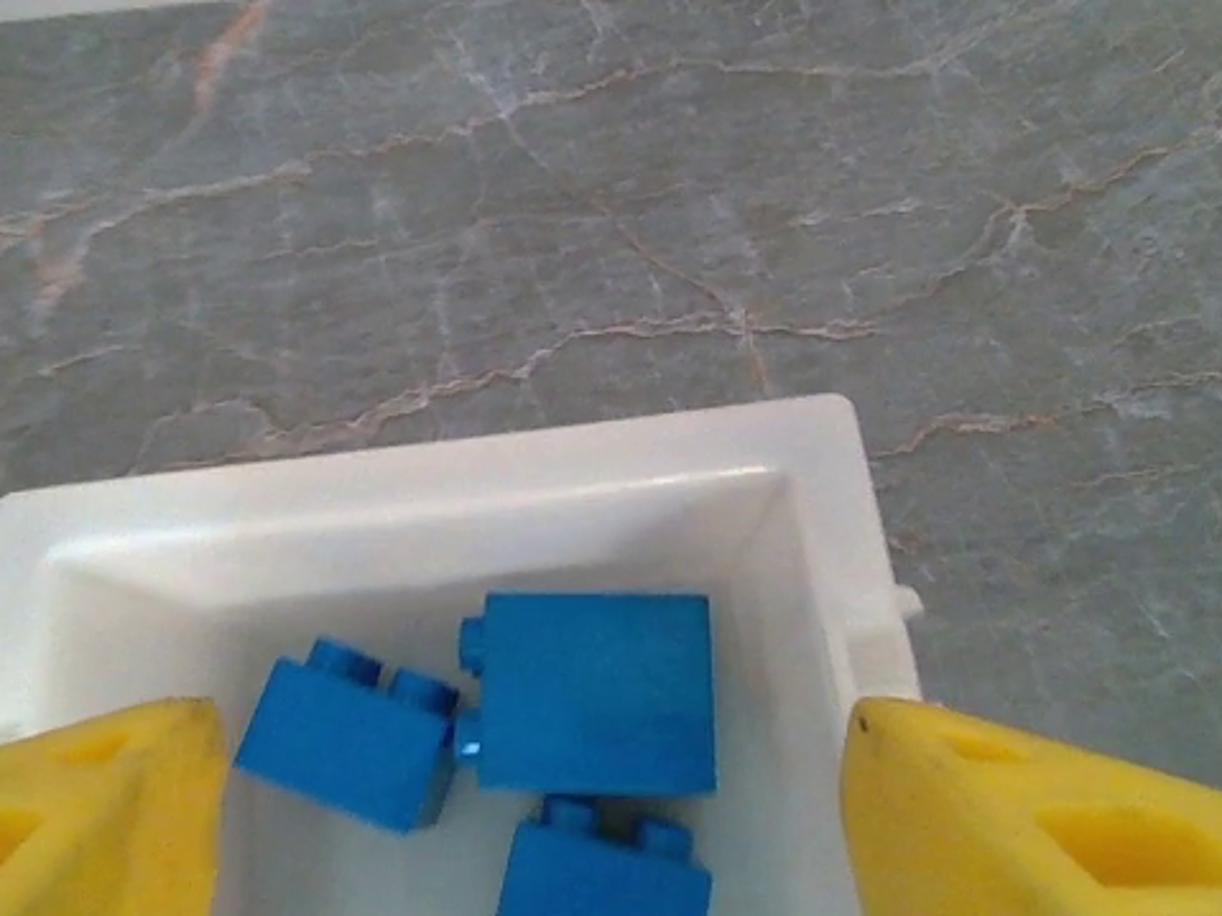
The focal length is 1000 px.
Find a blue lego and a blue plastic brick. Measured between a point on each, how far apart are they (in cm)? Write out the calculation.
Blue lego: at (603, 914), depth ≈ 15.2 cm
Blue plastic brick: at (358, 748), depth ≈ 16.6 cm
Gap in the image plane ≈ 4.5 cm
Depth gap = 16.6 − 15.2 = 1.4 cm
Distance = √(gap in the image plane² + depth gap²) = √(4.5² + 1.4²) = 4.7 cm
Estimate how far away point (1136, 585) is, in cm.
19.6
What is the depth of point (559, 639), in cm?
16.8
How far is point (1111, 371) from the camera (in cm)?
21.2
